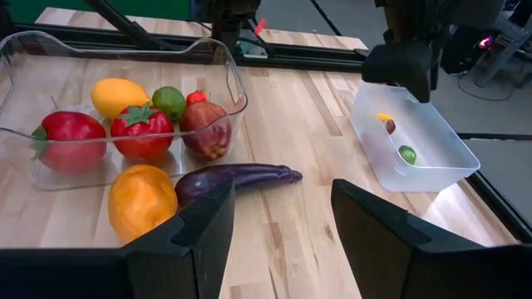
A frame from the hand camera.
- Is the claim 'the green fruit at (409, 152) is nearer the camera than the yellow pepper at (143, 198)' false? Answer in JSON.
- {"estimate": "yes"}
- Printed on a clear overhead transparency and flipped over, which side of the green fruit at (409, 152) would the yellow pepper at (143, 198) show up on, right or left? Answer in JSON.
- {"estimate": "right"}
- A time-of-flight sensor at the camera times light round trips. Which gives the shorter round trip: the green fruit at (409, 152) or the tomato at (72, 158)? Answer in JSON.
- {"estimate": "the tomato"}
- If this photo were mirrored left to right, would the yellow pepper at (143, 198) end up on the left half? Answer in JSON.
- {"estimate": "no"}
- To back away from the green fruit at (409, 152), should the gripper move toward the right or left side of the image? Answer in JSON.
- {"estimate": "left"}
